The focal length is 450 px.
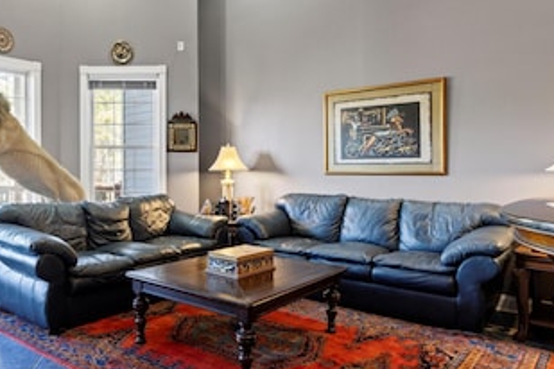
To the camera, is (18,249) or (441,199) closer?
(18,249)

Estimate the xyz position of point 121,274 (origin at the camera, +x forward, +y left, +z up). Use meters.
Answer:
(3.25, 1.20, -0.69)

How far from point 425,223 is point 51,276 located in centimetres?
314

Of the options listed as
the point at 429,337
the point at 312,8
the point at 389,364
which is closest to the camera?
the point at 389,364

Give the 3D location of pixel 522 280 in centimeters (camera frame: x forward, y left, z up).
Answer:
(352, -157, -64)

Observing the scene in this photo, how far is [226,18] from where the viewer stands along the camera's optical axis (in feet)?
19.6

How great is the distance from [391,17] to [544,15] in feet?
4.02

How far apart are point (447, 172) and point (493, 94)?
2.51ft

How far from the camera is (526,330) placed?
3.49 metres

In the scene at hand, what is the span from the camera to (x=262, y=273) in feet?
9.99

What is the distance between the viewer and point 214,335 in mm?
3033

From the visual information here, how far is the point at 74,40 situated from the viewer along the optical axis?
5.24 m

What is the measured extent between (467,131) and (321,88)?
5.01ft

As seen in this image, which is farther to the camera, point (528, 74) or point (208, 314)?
point (528, 74)

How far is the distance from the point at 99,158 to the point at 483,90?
4160mm

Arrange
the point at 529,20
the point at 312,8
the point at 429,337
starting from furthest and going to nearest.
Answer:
1. the point at 312,8
2. the point at 529,20
3. the point at 429,337

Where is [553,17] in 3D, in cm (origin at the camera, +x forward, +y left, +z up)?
(415, -208, 133)

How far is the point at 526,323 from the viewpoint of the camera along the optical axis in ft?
11.5

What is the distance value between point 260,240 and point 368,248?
99 cm

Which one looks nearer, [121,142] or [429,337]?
[429,337]

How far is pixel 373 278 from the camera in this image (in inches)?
150

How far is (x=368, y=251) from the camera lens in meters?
4.05

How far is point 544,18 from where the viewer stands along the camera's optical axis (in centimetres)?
418
